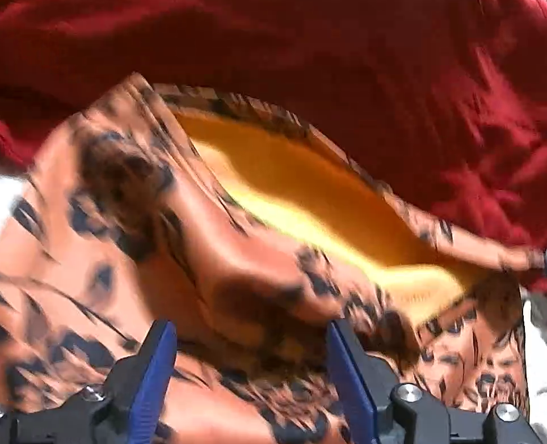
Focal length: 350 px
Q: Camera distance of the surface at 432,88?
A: About 0.377 meters from the camera.
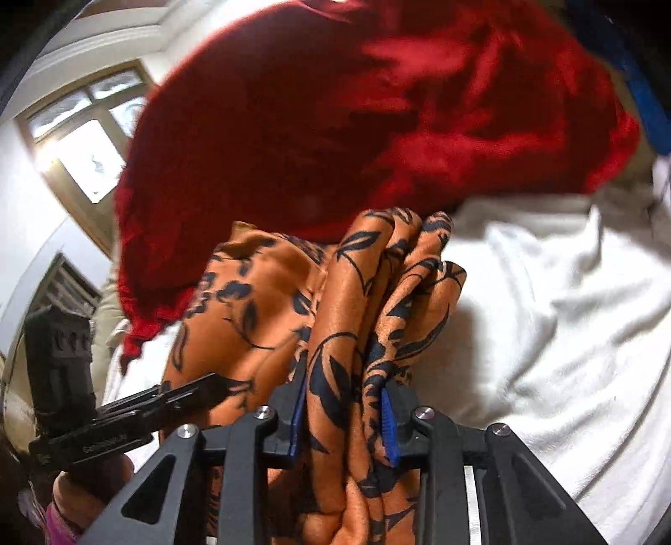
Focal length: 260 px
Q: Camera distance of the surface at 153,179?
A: About 0.367 meters from the camera.
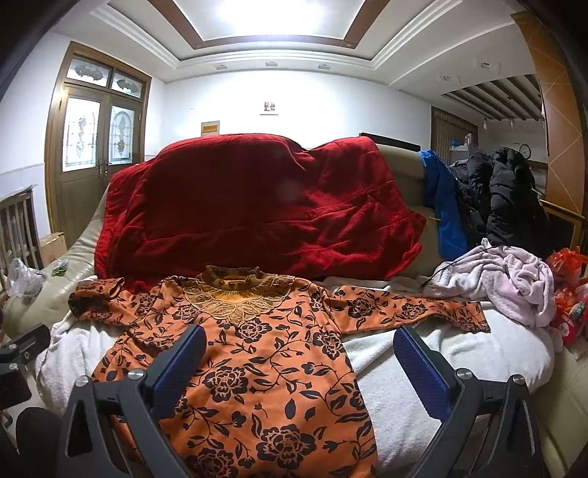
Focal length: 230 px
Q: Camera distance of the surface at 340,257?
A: About 0.573 meters from the camera.
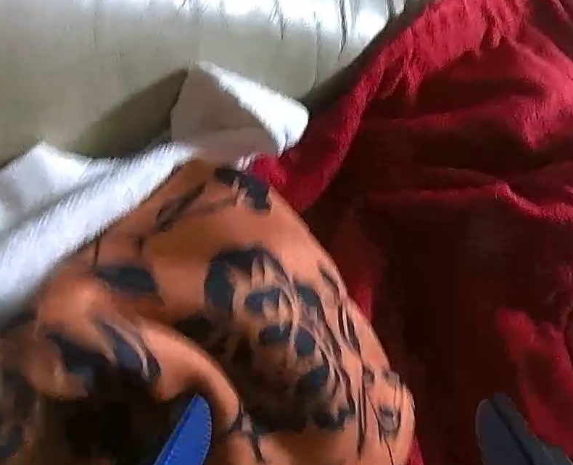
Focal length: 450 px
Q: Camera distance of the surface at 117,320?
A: About 0.108 meters from the camera.
